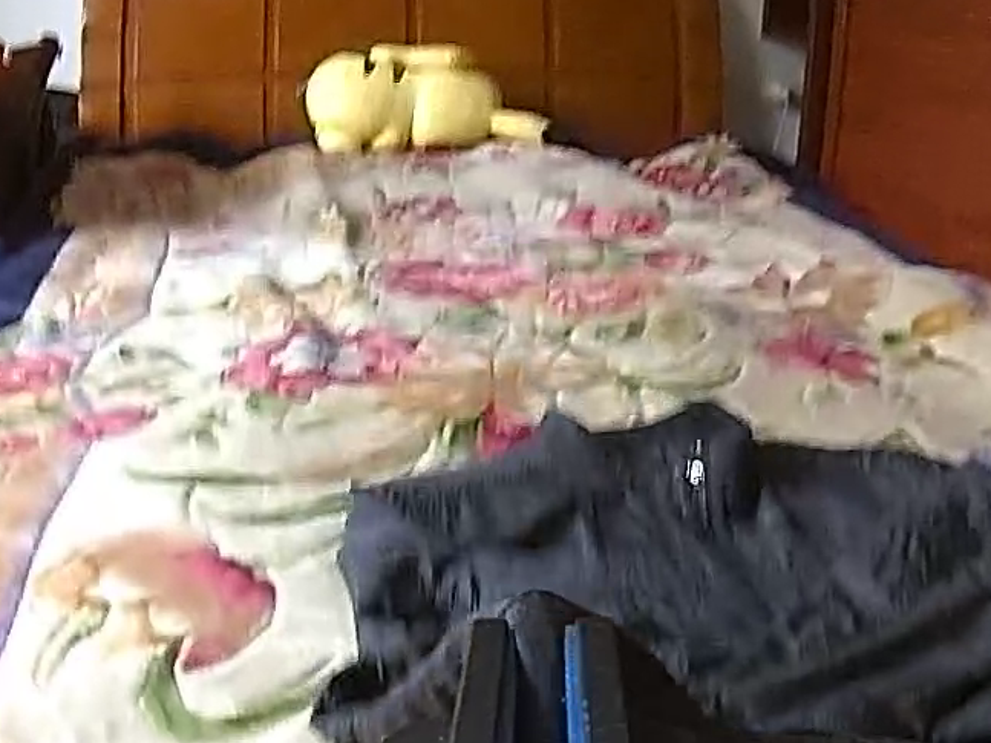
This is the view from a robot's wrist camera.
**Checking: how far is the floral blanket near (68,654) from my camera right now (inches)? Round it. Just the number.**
19

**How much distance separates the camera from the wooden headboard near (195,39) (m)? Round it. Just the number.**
1.77

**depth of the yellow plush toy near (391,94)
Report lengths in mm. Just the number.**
1666

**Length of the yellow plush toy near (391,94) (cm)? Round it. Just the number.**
36

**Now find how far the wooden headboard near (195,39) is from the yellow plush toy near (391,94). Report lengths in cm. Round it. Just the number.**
49

